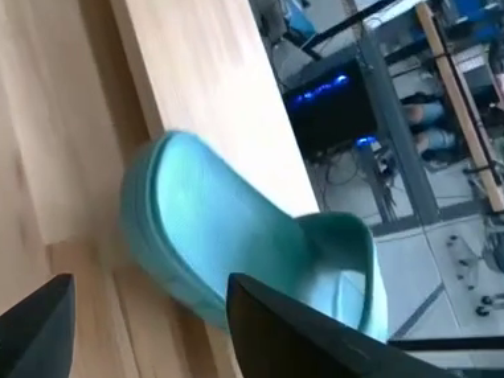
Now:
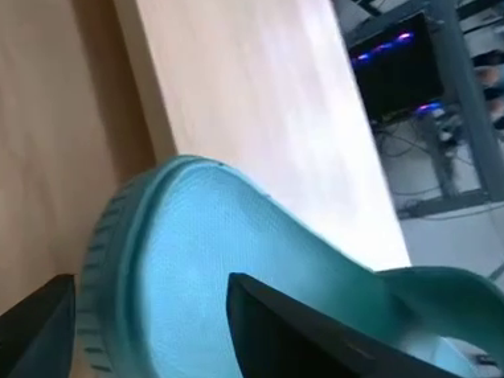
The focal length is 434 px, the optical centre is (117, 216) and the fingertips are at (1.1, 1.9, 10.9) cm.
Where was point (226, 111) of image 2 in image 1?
[194, 110]
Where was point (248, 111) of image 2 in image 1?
[208, 112]
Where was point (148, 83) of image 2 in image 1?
[144, 88]
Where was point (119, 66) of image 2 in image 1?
[119, 82]
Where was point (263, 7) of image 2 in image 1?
[214, 36]
